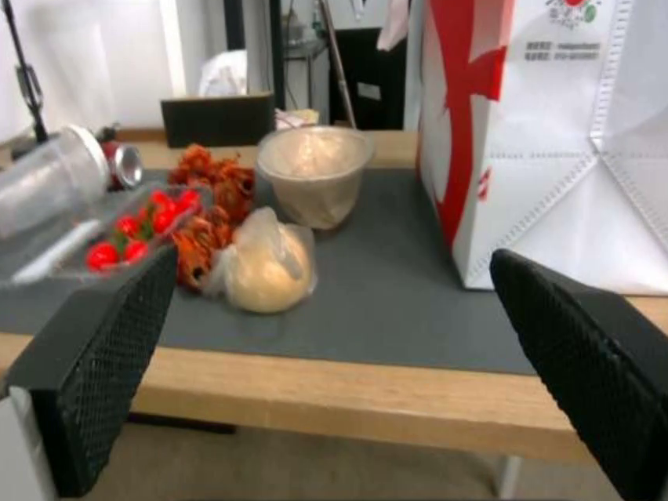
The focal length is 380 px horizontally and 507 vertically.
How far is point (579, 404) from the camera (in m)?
0.085
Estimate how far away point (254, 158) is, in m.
0.730
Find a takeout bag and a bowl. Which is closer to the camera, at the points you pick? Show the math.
Takeout bag: at (546, 157), depth ≈ 29.9 cm
Bowl: at (326, 193), depth ≈ 41.7 cm
Comparison: 29.9 < 41.7
Closer to the camera: takeout bag
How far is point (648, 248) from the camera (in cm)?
30.6
